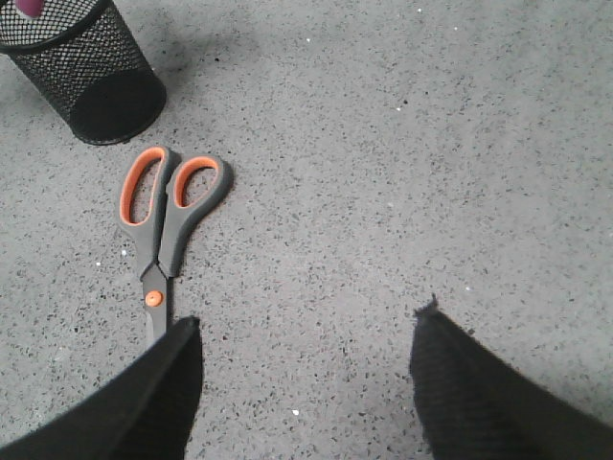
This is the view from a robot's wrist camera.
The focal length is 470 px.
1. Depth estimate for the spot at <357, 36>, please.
around 0.398 m
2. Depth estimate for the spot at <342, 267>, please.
around 0.286 m
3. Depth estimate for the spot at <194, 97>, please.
around 0.389 m
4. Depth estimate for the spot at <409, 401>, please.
around 0.241 m
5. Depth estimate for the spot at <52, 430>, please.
around 0.069 m
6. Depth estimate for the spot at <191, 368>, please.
around 0.100 m
